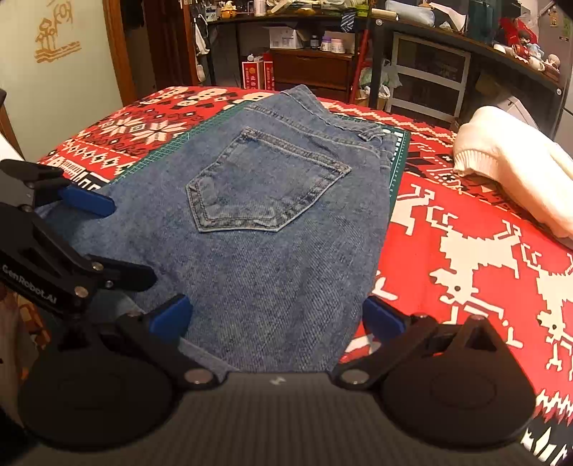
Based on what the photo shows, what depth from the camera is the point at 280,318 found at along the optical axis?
0.142 m

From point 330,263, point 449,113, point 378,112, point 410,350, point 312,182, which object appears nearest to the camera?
point 410,350

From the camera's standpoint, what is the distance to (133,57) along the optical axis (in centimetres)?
204.6

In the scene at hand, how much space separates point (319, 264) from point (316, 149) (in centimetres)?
13.3

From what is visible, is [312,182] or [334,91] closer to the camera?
[312,182]

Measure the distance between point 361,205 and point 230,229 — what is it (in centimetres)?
10.1

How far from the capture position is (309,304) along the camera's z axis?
14.6 centimetres

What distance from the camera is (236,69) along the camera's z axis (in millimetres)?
1887

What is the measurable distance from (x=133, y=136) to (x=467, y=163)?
490 mm

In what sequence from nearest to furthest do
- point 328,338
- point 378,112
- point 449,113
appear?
point 328,338 < point 378,112 < point 449,113

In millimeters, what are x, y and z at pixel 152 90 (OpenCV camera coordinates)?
(-1319, -1525, 2316)

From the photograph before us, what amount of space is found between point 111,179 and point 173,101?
318 mm

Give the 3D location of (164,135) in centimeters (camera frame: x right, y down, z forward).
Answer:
(-17.2, -15.1, 36.5)

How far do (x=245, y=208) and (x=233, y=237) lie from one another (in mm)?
29

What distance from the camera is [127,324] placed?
7.4 centimetres

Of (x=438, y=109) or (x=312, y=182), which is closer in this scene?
(x=312, y=182)

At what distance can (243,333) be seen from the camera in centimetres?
13.7

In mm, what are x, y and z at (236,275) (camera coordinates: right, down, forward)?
(-24, 26, 162)

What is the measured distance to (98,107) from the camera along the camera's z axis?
1.094m

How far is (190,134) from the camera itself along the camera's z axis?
35.1 centimetres

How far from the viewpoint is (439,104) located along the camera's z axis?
1.199 metres

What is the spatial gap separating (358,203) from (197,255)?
125mm
